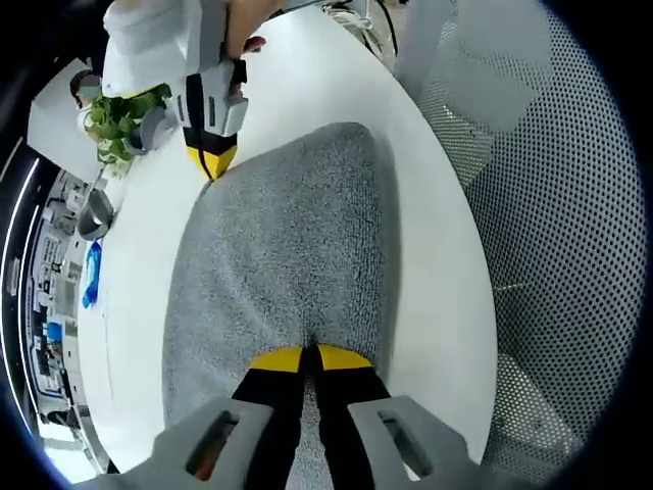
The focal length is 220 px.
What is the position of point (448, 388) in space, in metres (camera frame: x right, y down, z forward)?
(0.077, 0.083, 0.090)

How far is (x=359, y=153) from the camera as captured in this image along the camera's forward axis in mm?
136

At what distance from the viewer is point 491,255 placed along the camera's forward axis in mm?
107

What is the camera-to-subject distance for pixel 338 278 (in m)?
0.119

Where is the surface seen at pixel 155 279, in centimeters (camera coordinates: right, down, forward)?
(-19.7, 3.8, 20.6)

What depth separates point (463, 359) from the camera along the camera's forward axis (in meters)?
0.093

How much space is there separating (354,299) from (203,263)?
0.119 m

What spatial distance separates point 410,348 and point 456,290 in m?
0.044

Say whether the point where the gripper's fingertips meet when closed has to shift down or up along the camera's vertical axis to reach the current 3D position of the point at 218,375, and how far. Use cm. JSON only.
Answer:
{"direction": "down", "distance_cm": 4.3}

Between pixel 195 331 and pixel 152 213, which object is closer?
pixel 195 331

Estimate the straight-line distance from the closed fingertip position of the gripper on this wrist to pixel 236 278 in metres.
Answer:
0.064

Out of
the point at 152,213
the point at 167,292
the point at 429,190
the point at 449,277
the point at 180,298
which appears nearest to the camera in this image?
the point at 449,277

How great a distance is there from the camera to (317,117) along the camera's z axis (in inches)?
7.61

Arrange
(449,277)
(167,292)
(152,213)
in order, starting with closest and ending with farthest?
(449,277)
(167,292)
(152,213)

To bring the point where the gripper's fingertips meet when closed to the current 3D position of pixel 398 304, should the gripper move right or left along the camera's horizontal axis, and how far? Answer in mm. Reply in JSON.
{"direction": "right", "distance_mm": 50}

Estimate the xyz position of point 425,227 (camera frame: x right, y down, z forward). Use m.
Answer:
(0.069, -0.014, 0.127)

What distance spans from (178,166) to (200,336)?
272 mm

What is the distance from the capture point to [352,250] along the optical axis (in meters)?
0.121

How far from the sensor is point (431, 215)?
12.7cm

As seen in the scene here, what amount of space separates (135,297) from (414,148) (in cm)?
37.4

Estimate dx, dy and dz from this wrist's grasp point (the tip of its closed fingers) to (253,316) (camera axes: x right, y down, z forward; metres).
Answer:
(-0.039, -0.007, 0.005)

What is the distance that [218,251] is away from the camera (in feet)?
0.497

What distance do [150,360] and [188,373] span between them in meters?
0.103

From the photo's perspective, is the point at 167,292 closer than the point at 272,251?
No

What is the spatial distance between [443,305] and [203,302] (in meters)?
0.166

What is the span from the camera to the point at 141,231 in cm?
26.1

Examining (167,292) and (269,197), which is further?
(167,292)
